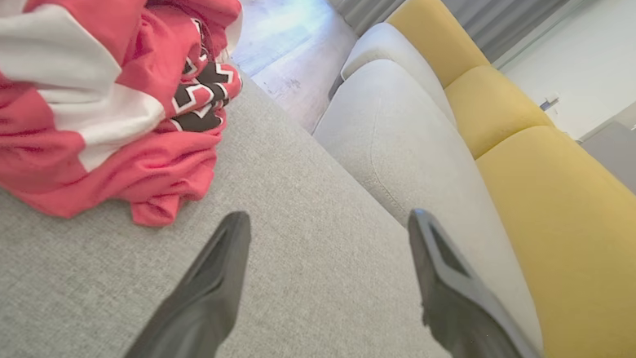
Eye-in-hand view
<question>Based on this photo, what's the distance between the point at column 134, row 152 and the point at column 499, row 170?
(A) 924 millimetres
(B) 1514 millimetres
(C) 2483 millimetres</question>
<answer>B</answer>
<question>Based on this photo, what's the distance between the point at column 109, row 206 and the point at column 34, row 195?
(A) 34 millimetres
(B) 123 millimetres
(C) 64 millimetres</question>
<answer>A</answer>
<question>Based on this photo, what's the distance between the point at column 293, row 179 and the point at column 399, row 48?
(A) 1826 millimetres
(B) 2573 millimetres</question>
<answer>A</answer>
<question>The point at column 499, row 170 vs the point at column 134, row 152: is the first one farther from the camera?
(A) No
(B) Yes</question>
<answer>B</answer>
